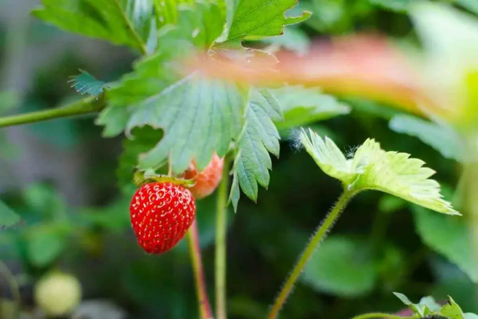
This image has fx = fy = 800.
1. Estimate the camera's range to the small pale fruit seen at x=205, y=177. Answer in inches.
9.6 inches
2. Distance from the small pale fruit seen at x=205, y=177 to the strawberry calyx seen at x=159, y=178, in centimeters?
1.5 centimeters
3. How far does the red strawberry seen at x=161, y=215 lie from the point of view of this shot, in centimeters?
22.8 centimeters
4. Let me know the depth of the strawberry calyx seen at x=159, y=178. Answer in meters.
0.237 meters
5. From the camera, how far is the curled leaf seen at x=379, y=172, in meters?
0.214 meters
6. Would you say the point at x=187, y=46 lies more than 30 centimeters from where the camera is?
no
